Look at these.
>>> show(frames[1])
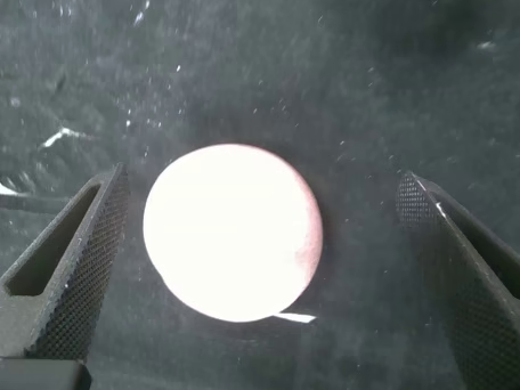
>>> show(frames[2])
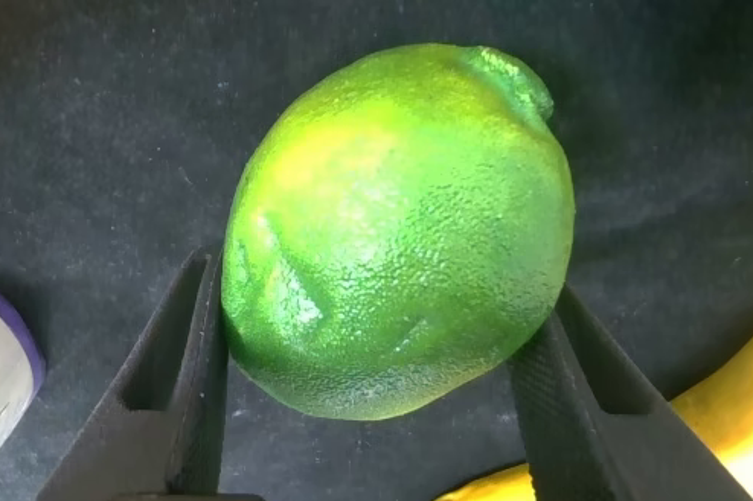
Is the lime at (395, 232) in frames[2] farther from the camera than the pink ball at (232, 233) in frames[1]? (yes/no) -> No
